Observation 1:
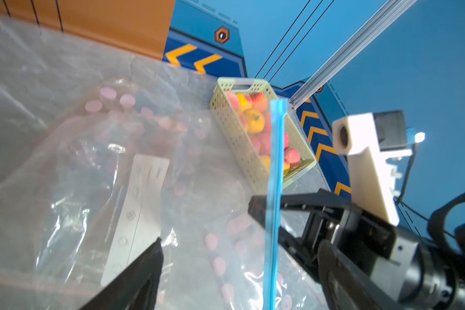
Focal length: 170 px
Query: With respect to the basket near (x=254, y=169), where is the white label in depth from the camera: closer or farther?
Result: closer
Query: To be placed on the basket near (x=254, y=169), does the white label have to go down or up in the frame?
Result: up
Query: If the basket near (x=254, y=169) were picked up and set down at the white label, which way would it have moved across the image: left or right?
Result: left
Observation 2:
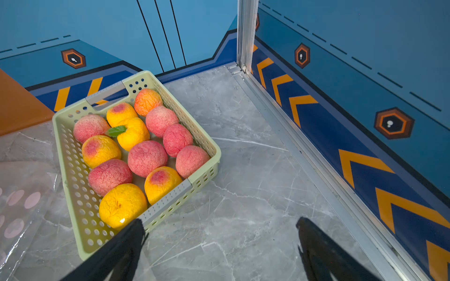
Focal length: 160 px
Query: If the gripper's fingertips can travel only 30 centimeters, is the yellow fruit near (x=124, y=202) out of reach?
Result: no
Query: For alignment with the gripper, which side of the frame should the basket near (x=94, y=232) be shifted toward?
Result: right
